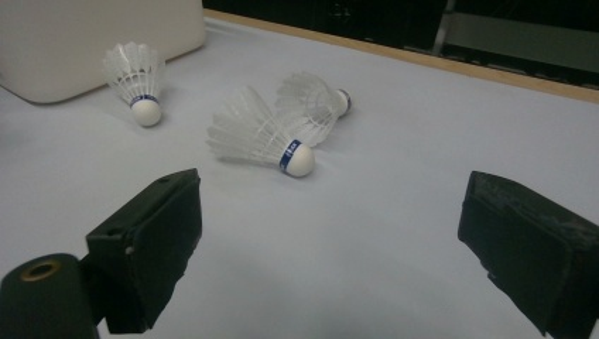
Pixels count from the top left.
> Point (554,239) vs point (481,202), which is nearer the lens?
Should be point (554,239).
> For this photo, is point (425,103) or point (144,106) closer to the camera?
That would be point (144,106).
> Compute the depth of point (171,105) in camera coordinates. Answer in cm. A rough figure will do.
Roughly 33 centimeters from the viewpoint.
